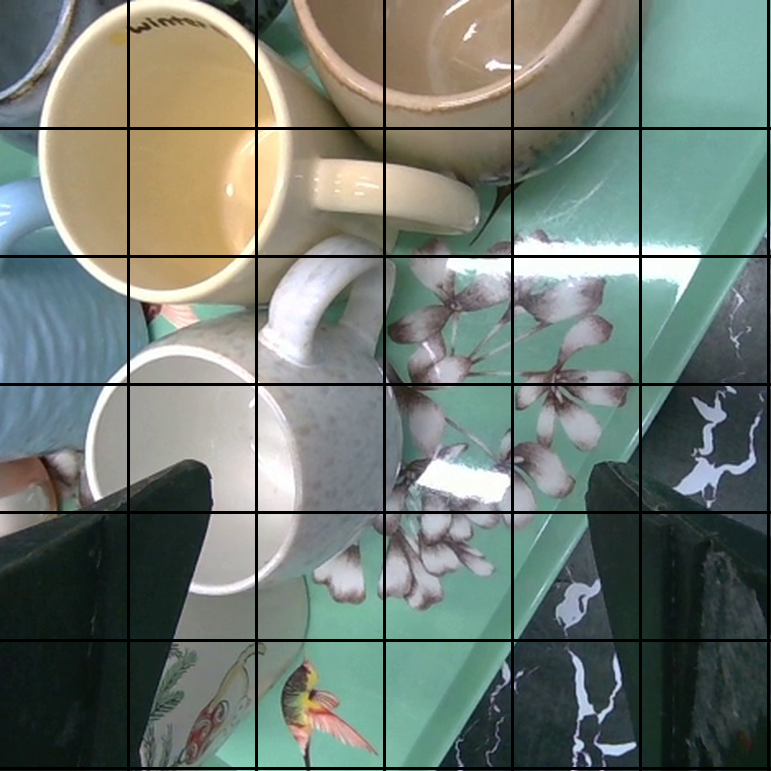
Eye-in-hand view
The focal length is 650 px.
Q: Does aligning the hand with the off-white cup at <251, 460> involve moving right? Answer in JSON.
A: {"value": false}
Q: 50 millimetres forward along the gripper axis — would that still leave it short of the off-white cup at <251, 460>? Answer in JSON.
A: {"value": true}
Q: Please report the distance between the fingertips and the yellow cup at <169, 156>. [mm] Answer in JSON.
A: {"value_mm": 152}
